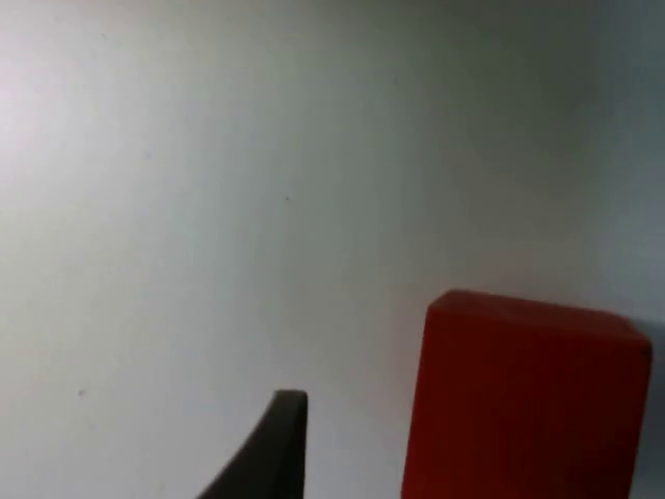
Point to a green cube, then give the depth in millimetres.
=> I can't tell, because I don't see any green cube.
